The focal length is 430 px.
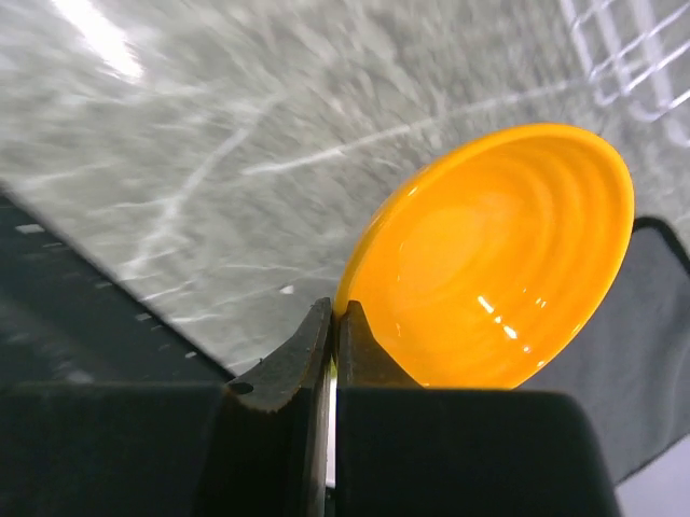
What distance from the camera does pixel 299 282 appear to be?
0.283m

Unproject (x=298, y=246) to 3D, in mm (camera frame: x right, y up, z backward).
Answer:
(-35, 7, -271)

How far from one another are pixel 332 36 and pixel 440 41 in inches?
2.37

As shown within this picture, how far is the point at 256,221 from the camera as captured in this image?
0.259 meters

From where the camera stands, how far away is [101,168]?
0.755 ft

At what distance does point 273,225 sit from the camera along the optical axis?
0.859 ft

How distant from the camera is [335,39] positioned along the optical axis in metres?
0.223

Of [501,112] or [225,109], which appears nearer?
[225,109]

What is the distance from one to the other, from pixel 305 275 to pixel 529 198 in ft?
0.518

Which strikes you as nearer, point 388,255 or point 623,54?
point 388,255

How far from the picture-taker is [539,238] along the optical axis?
180 mm

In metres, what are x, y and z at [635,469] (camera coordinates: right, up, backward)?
(0.309, -0.233, -0.458)

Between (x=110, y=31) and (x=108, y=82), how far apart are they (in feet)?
0.078

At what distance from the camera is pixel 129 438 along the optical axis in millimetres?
31

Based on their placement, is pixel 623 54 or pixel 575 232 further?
pixel 623 54

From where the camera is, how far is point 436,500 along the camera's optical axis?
29 millimetres

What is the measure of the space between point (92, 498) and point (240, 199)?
233mm

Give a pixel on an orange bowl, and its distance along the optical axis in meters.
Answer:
[496, 259], 0.179 meters
